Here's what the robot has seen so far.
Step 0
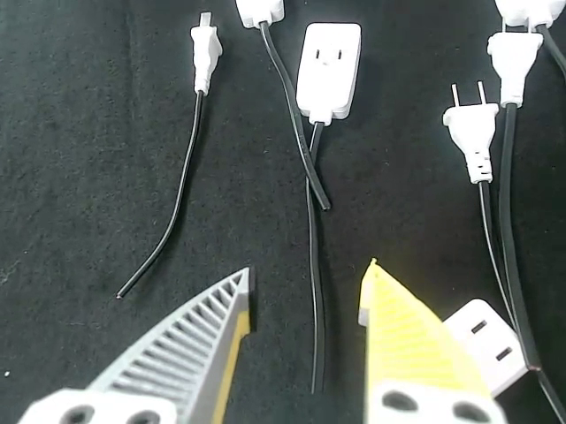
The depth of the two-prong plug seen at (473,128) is twenty centimetres.
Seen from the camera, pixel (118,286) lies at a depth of twenty-one centimetres.
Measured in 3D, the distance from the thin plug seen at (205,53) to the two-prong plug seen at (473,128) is sixteen centimetres.
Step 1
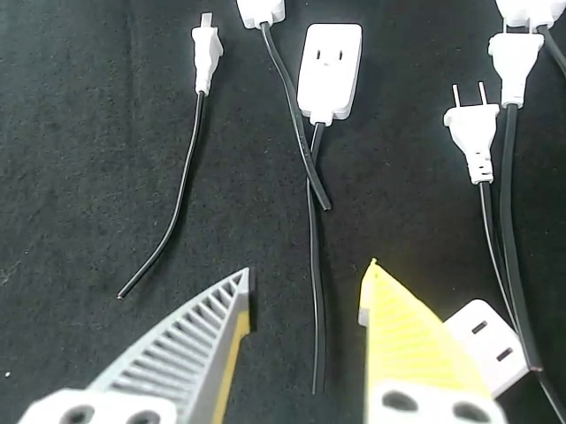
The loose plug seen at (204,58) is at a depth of twenty-four centimetres.
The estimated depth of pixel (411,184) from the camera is twenty centimetres.
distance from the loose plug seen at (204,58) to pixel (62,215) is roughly twelve centimetres
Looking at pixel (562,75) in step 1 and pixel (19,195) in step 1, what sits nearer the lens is pixel (562,75) in step 1.
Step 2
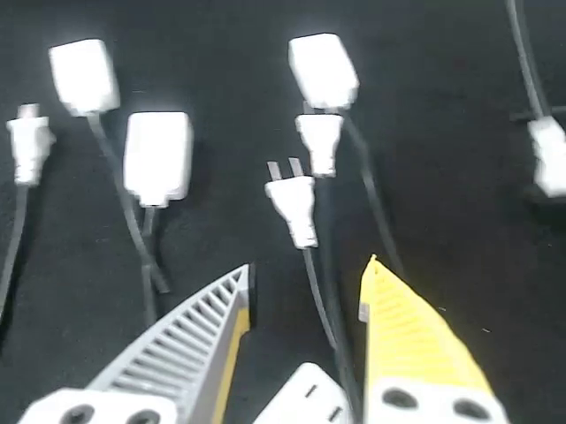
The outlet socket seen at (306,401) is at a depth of sixteen centimetres.
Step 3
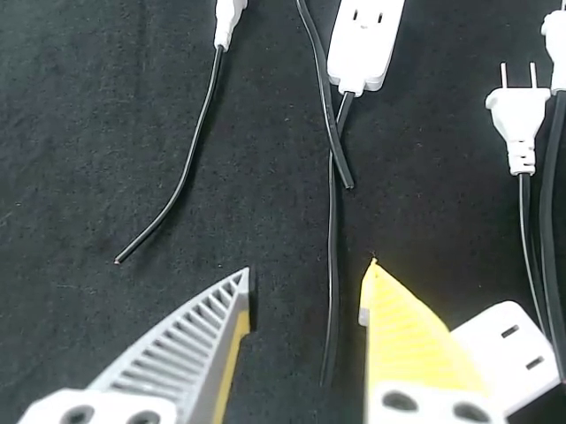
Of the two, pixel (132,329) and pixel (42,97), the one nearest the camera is pixel (132,329).
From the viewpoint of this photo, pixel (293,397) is sixteen centimetres away.
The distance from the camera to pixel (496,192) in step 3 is eighteen centimetres.
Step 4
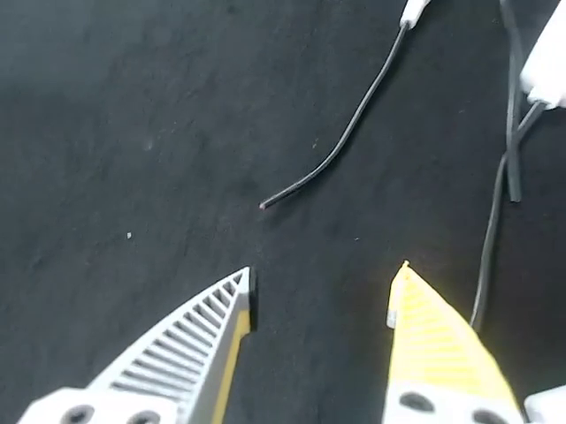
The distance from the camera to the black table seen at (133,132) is twenty-two centimetres.
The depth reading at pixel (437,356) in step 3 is nine centimetres.
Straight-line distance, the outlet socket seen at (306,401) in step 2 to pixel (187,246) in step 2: ten centimetres.
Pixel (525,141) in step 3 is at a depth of eighteen centimetres.
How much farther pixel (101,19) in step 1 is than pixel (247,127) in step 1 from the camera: six centimetres.
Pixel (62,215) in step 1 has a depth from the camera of twenty-four centimetres.
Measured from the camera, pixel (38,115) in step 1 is twenty-seven centimetres away.
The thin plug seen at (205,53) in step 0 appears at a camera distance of twenty-four centimetres.
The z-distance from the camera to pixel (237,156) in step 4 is twenty-one centimetres.
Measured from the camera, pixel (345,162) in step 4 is twenty centimetres away.
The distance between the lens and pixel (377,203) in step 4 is nineteen centimetres.
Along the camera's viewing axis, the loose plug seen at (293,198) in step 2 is twenty-two centimetres out.
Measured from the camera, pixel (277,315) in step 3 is eighteen centimetres away.
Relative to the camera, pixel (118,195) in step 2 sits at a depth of twenty-three centimetres.
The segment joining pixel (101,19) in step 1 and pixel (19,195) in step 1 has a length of fourteen centimetres.
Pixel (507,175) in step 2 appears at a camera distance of twenty-four centimetres.
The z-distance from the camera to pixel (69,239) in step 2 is twenty-two centimetres.
